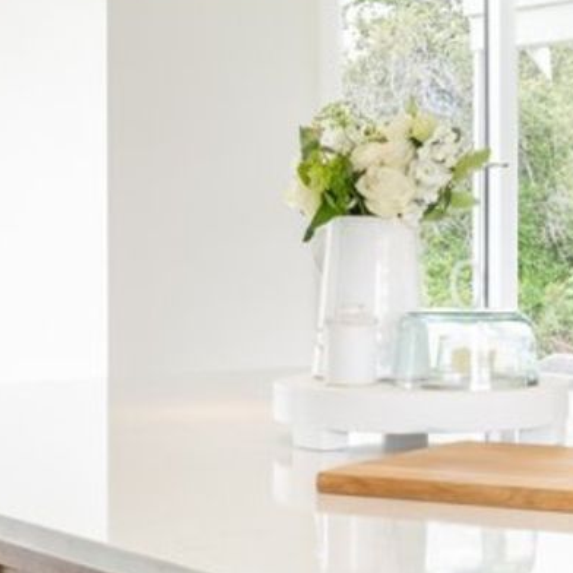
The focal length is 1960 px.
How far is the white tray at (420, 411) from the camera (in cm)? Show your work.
Opposite edges: (272, 413), (566, 420)
True size ≈ 38.7 cm
Apparent size = √((566 - 272)² + (420 - 413)²) = 294 px
Distance = focal length × true size / apparent size = 1960 × 38.7 / 294 = 258.0 cm
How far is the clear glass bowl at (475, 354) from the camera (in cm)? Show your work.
Opposite edges: (396, 348), (537, 351)
True size ≈ 19.1 cm
Apparent size = √((537 - 396)² + (351 - 348)²) = 141 px
Distance = focal length × true size / apparent size = 1960 × 19.1 / 141 = 265.5 cm
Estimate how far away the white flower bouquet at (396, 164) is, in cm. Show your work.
Opposite edges: (295, 191), (496, 162)
True size ≈ 28.0 cm
Apparent size = √((496 - 295)² + (191 - 162)²) = 203 px
Distance = focal length × true size / apparent size = 1960 × 28.0 / 203 = 270.3 cm
